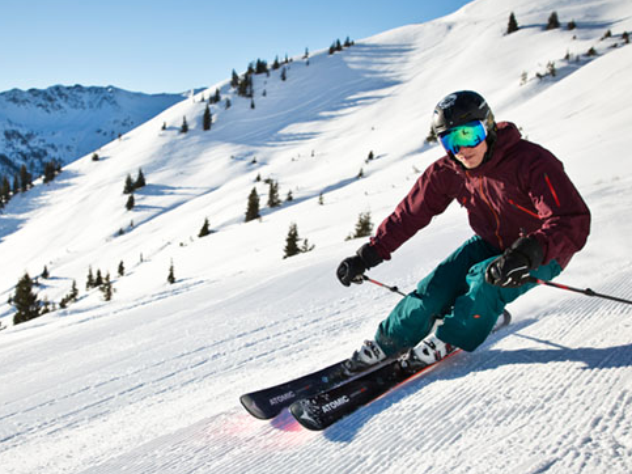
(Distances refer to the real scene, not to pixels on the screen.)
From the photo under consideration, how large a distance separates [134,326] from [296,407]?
3.32 meters

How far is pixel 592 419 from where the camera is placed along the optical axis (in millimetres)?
2015

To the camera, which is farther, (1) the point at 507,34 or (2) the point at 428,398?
(1) the point at 507,34

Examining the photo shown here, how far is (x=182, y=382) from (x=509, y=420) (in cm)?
215

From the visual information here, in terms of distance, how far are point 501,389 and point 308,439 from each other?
3.36 ft

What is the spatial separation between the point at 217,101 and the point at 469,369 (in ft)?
208

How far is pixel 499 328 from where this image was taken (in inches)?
132

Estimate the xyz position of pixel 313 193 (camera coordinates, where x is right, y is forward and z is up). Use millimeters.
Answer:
(-444, 26755, 2617)

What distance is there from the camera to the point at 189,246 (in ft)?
64.9

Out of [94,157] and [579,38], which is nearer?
[579,38]

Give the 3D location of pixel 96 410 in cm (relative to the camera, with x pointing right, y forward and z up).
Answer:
(-154, 272, -122)

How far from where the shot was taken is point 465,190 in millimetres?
3304

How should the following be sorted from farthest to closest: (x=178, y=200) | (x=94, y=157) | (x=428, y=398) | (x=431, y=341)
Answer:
1. (x=94, y=157)
2. (x=178, y=200)
3. (x=431, y=341)
4. (x=428, y=398)

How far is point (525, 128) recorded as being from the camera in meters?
19.4

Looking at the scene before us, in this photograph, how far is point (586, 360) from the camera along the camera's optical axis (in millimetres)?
2634

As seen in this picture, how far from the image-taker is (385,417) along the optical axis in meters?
2.23

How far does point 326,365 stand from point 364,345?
473mm

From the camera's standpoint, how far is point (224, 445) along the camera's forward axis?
2.11 m

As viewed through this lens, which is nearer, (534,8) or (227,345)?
(227,345)

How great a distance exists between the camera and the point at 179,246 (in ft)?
69.2

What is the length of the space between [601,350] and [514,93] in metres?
31.6

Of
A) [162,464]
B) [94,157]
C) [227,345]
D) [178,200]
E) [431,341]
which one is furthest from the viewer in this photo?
[94,157]

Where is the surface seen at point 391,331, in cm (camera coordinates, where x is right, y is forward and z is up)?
(46, 294, -63)
